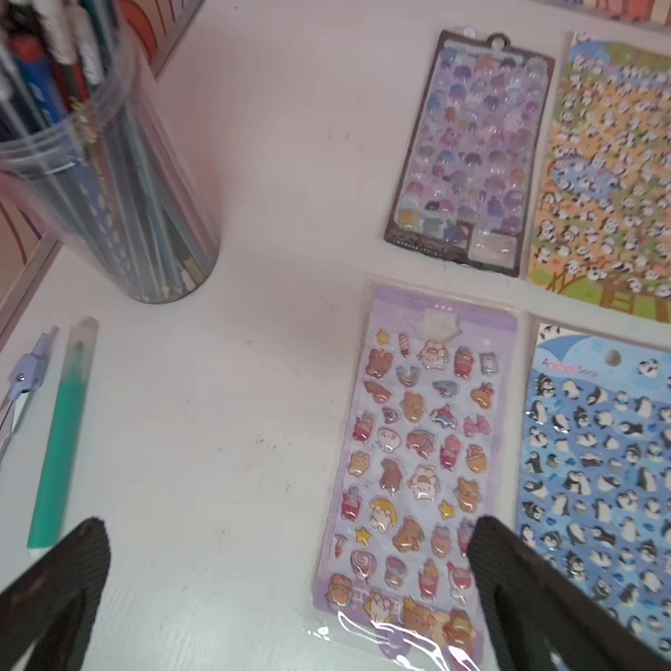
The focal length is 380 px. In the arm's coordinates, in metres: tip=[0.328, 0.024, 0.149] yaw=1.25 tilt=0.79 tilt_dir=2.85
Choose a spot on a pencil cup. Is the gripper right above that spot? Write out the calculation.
Pencil cup: pixel (96, 173)
Spot straight below the gripper: (292, 497)
Error right in the picture ≈ -0.081 m
Error up in the picture ≈ 0.128 m
Picture right, in the arm's axes = (cos(yaw), sin(yaw)) = (cos(1.25), sin(1.25)) = (0.315, 0.949)
Picture up, in the arm's axes = (-sin(yaw), cos(yaw)) = (-0.949, 0.315)
Move = error right · picture right + error up · picture up = -0.081 · (0.315, 0.949) + 0.128 · (-0.949, 0.315) = (-0.147, -0.037) m
Goal = tip + move = (0.328, 0.024) + (-0.147, -0.037) = (0.181, -0.013) m
Distance to move = √((-0.147)² + (-0.037)²) = 0.152 m
Lined up (within 0.02 m)? 0.152 ≥ 0.02, so no
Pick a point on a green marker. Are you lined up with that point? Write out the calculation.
Green marker: pixel (47, 518)
Spot straight below the gripper: (292, 497)
Error right in the picture ≈ -0.152 m
Error up in the picture ≈ -0.013 m
Picture right, in the arm's axes = (cos(yaw), sin(yaw)) = (cos(1.25), sin(1.25)) = (0.315, 0.949)
Picture up, in the arm's axes = (-sin(yaw), cos(yaw)) = (-0.949, 0.315)
Move = error right · picture right + error up · picture up = -0.152 · (0.315, 0.949) + (-0.013) · (-0.949, 0.315) = (-0.036, -0.148) m
Goal = tip + move = (0.328, 0.024) + (-0.036, -0.148) = (0.292, -0.124) m
Distance to move = √((-0.036)² + (-0.148)²) = 0.152 m
Lined up (within 0.02 m)? 0.152 ≥ 0.02, so no
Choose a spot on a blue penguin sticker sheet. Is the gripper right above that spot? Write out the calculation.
Blue penguin sticker sheet: pixel (603, 509)
Spot straight below the gripper: (292, 497)
Error right in the picture ≈ 0.184 m
Error up in the picture ≈ -0.006 m
Picture right, in the arm's axes = (cos(yaw), sin(yaw)) = (cos(1.25), sin(1.25)) = (0.315, 0.949)
Picture up, in the arm's axes = (-sin(yaw), cos(yaw)) = (-0.949, 0.315)
Move = error right · picture right + error up · picture up = 0.184 · (0.315, 0.949) + (-0.006) · (-0.949, 0.315) = (0.064, 0.173) m
Goal = tip + move = (0.328, 0.024) + (0.064, 0.173) = (0.392, 0.197) m
Distance to move = √(0.064² + 0.173²) = 0.184 m
Lined up (within 0.02 m)? 0.184 ≥ 0.02, so no
